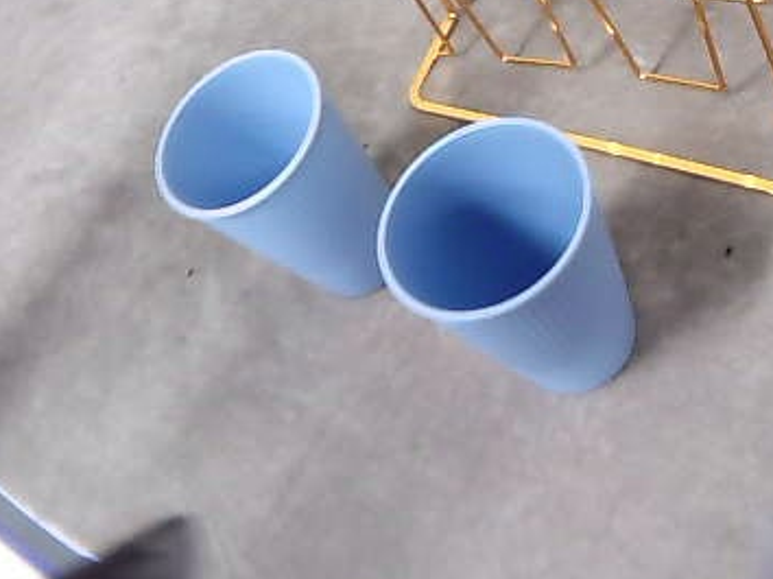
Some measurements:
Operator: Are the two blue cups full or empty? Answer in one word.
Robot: Empty
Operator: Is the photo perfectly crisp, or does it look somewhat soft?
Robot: It looks somewhat soft, with little fine detail.
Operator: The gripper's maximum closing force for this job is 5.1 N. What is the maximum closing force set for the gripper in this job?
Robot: The maximum closing force is 5.1 N.
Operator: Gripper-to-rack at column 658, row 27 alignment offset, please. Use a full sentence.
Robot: In its own frame, the gripper should go toward the rack at column 658, row 27 by 8cm right and 4cm up.
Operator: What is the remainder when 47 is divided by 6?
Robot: The remainder is 5.
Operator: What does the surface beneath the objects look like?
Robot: It is a mottled grey surface with a few small dark specks.
